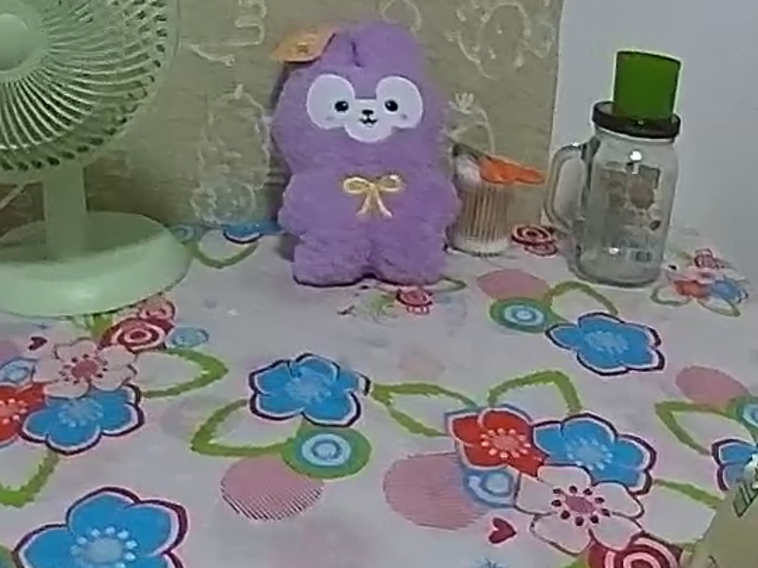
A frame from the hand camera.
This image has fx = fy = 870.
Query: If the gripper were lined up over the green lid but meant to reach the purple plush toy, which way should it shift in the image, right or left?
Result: Left.
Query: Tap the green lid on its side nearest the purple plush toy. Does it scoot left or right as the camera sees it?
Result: Right.
